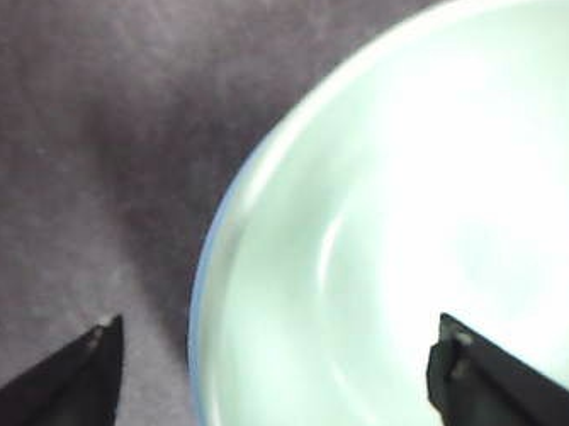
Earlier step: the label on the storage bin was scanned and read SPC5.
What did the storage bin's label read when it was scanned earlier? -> The storage bin's label read SPC5.
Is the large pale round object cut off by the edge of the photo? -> Yes, part of it lies outside the frame.
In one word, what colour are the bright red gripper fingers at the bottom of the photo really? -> Black
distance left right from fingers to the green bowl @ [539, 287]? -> 77 millimeters to the right, more or less.
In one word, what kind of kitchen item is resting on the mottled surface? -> Bowl
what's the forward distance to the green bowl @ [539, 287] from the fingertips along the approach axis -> 89 millimeters from the fingertips.
